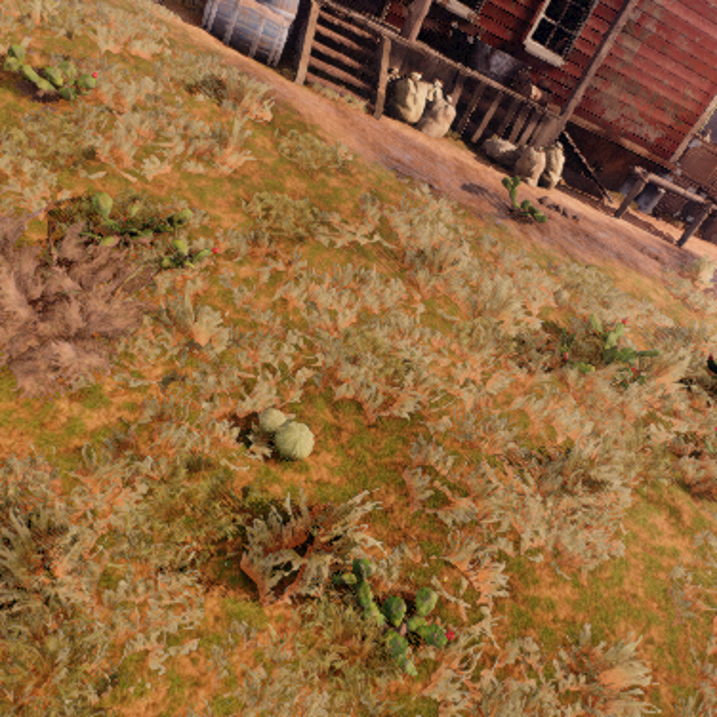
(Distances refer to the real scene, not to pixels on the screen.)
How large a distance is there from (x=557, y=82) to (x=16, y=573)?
41.1 feet

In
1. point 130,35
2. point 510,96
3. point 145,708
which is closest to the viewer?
point 145,708

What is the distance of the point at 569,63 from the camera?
38.6ft

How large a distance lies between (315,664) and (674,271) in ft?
25.5

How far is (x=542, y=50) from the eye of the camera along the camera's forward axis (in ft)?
37.8

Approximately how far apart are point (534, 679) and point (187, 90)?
18.5 feet

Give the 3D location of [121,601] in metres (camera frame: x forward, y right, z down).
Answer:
(2.87, -1.10, 1.12)

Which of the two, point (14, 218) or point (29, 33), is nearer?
point (14, 218)

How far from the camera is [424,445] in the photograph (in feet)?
13.3

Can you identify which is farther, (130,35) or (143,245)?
(130,35)

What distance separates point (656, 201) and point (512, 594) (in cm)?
1181

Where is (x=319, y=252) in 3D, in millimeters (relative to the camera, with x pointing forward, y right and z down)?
(5142, -328, -906)

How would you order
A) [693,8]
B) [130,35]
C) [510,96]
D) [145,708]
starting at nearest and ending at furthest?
[145,708] → [130,35] → [510,96] → [693,8]

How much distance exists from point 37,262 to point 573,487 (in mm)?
3766

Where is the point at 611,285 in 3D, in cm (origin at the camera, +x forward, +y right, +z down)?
(720, 300, -88)

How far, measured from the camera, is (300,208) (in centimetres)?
529

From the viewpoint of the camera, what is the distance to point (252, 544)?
9.90 feet

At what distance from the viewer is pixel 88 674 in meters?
2.66

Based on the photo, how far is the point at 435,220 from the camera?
20.1 ft

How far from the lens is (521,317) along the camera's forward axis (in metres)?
5.07

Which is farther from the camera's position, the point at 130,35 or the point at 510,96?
the point at 510,96

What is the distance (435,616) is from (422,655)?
0.27 meters

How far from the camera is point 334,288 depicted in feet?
15.6
